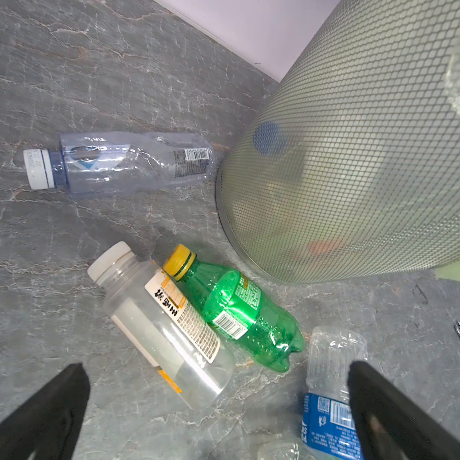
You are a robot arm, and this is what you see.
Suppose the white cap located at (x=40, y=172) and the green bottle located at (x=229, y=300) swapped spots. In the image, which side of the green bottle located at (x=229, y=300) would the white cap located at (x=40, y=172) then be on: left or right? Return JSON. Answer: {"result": "right"}
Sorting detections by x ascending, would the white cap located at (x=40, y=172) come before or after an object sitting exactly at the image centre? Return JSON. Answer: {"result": "before"}
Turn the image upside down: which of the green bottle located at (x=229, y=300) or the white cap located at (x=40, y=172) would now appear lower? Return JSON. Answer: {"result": "the white cap"}
